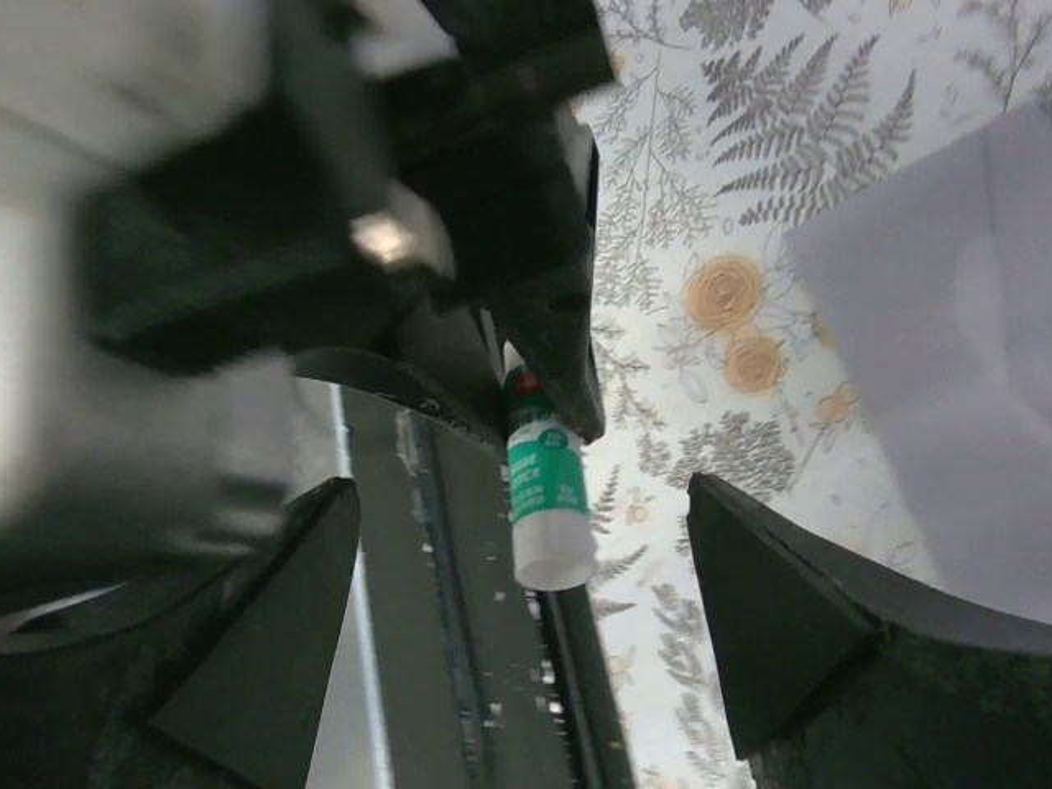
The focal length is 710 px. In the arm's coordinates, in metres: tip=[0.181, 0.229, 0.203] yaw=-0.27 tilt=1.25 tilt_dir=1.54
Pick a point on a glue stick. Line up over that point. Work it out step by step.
Glue stick: at (556, 543)
Where the gripper would land: (585, 504)
Gap right in the picture ≈ -0.006 m
Gap up in the picture ≈ -0.010 m
Picture right, in the arm's axes = (cos(yaw), sin(yaw)) = (cos(-0.27), sin(-0.27)) = (0.964, -0.267)
Picture up, in the arm's axes = (-sin(yaw), cos(yaw)) = (0.267, 0.964)
Move = gap right · picture right + gap up · picture up = -0.006 · (0.964, -0.267) + (-0.010) · (0.267, 0.964) = (-0.008, -0.008) m
New position = tip + move = (0.181, 0.229) + (-0.008, -0.008) = (0.173, 0.221) m
Length of the move = √((-0.008)² + (-0.008)²) = 0.011 m
Lined up before moving (within 0.02 m)? 0.011 < 0.02, so yes
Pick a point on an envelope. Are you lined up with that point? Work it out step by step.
Envelope: at (1029, 352)
Where the gripper would land: (585, 504)
Gap right in the picture ≈ 0.095 m
Gap up in the picture ≈ 0.070 m
Picture right, in the arm's axes = (cos(yaw), sin(yaw)) = (cos(-0.27), sin(-0.27)) = (0.964, -0.267)
Picture up, in the arm's axes = (-sin(yaw), cos(yaw)) = (0.267, 0.964)
Move = gap right · picture right + gap up · picture up = 0.095 · (0.964, -0.267) + 0.070 · (0.267, 0.964) = (0.110, 0.042) m
New position = tip + move = (0.181, 0.229) + (0.110, 0.042) = (0.291, 0.271) m
Length of the move = √(0.110² + 0.042²) = 0.118 m
Lined up (within 0.02 m)? 0.118 ≥ 0.02, so no
